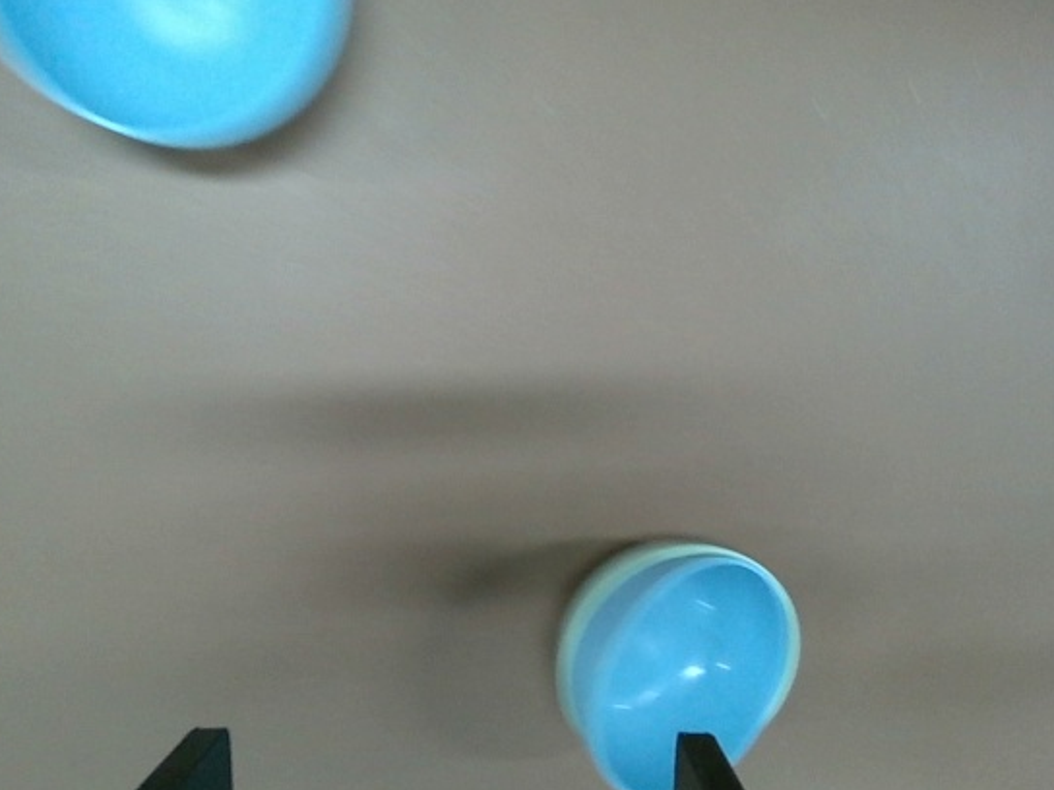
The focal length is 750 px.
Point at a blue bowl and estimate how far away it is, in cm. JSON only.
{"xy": [169, 68], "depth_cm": 33.0}
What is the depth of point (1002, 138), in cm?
42.3
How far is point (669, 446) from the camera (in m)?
0.433
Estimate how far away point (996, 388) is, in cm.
46.4
